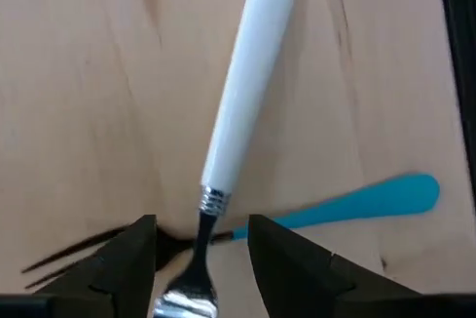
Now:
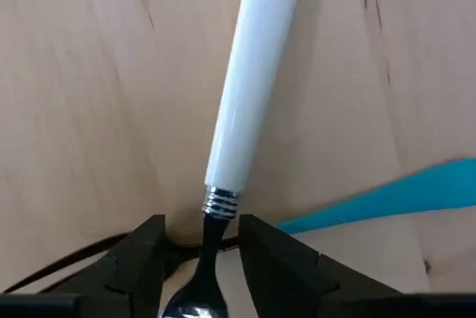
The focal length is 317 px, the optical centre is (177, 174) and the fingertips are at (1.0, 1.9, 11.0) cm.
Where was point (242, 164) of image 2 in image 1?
[234, 168]
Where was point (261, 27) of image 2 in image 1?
[254, 53]
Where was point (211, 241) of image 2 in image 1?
[204, 235]
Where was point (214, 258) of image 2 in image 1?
[205, 250]
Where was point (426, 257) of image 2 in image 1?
[383, 256]
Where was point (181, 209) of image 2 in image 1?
[178, 206]
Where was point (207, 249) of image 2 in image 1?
[201, 242]
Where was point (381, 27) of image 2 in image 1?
[350, 55]
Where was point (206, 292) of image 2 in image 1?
[199, 278]
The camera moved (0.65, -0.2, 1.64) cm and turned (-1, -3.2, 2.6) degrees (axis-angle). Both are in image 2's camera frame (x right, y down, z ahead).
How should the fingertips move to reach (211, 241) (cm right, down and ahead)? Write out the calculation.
Same point in image 1: (204, 235)
Lens distortion: small
Corrected for the turn = (204, 235) rotated by (1, 3.2, -2.6) degrees = (224, 228)
Shift in x = 224 - 211 = 13 px
Pixels from centre = 224 - 177 = 47 px
Depth = (focal length * move right - pixels from centre * move ahead) / shift = (317 * 0.65 - 47 * 1.64) / 13 = (206.05 - 77.08) / 13 = 128.97 / 13 = 9.9 cm
Right of the camera = (x - centre x) * depth / focal length = (211 - 177) * 9.9 / 317 = 1.1 cm
Down from the camera = (y - centre y) * depth / focal length = (241 - 174) * 9.9 / 317 = 2.1 cm
From the fingertips = (right, down, depth) - fingertips = (1.1, 2.1, 9.9) - (1.0, 1.9, 11.0) = (0.1, 0.2, -1.1) cm
Would the fingertips close on that exact spot? yes
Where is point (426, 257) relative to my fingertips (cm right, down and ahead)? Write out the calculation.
Same point in image 1: (383, 256)
Lens distortion: small
Corrected for the turn = (383, 256) rotated by (1, 3.2, -2.6) degrees = (412, 243)
Shift in x = 412 - 426 = -14 px
Pixels from centre = 412 - 177 = 235 px
Depth = (focal length * move right - pixels from centre * move ahead) / shift = (317 * 0.65 - 235 * 1.64) / (-14) = (206.05 - 385.4) / (-14) = -179.35 / (-14) = 12.8 cm
Right of the camera ≈ 10.2 cm
Down from the camera ≈ 3.4 cm
From the fingertips = (right, down, depth) - fingertips = (10.2, 3.4, 12.8) - (1.0, 1.9, 11.0) = (9.2, 1.5, 1.8) cm
Would the fingertips close on that exact spot? no
